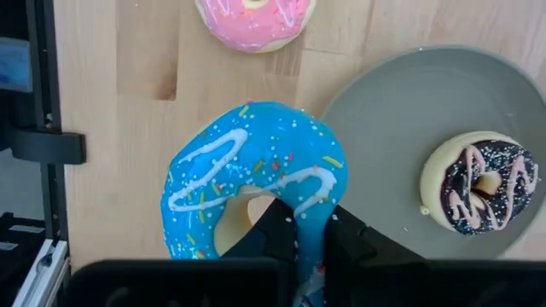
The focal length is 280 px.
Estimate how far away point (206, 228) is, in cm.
9.4
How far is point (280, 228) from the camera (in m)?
0.07
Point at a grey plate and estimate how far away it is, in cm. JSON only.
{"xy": [409, 128], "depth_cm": 22.1}
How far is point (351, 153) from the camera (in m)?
0.23
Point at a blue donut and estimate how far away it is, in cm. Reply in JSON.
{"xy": [255, 184], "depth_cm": 8.8}
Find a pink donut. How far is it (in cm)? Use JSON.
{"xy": [254, 20], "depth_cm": 17.5}
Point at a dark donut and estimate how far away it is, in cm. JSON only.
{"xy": [479, 184], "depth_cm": 22.0}
